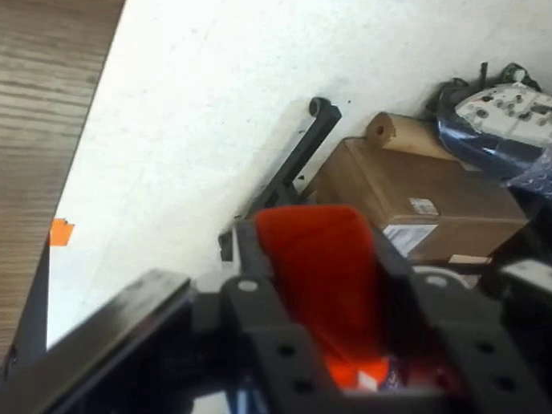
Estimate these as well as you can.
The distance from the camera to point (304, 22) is 81.5 centimeters.
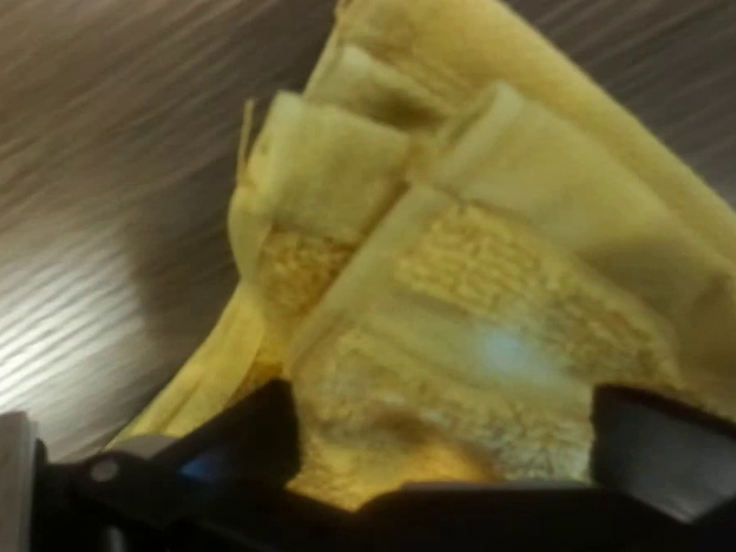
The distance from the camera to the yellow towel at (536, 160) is 11.3 centimeters.
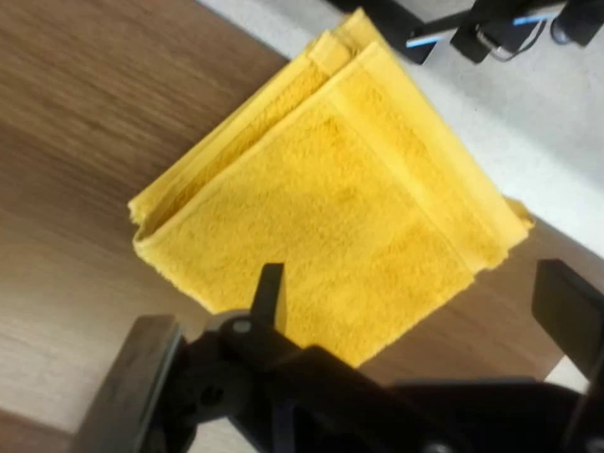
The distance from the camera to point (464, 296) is 31.6 centimeters.
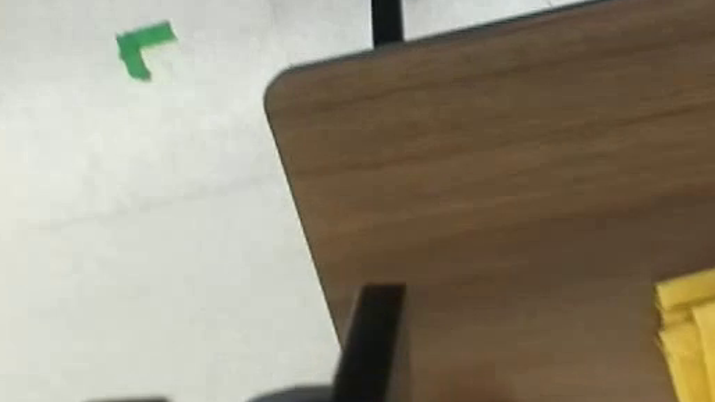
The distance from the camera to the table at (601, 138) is 52.6 centimeters.
